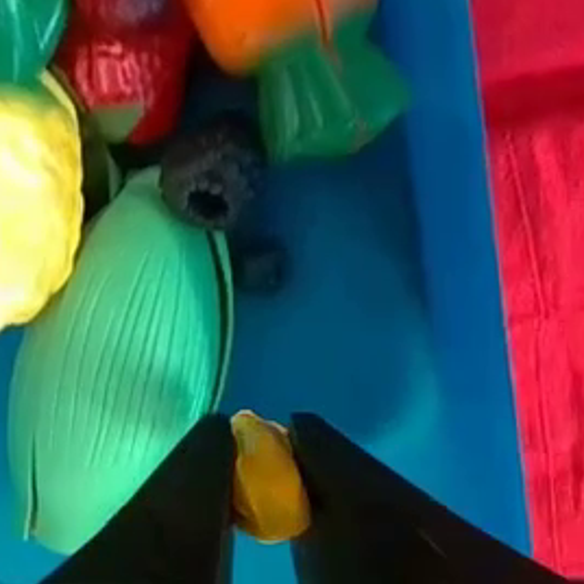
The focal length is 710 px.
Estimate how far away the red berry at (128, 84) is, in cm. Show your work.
True size ≈ 2.4 cm
Endpoints: (70, 84), (184, 84)
Size in the image = 184 − 70 = 114 px
Distance = focal length × true size ÷ size in the image = 710 × 2.4 ÷ 114 = 14.9 cm
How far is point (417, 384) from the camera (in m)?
0.183
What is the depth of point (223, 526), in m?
0.071
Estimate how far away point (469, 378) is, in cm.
14.0
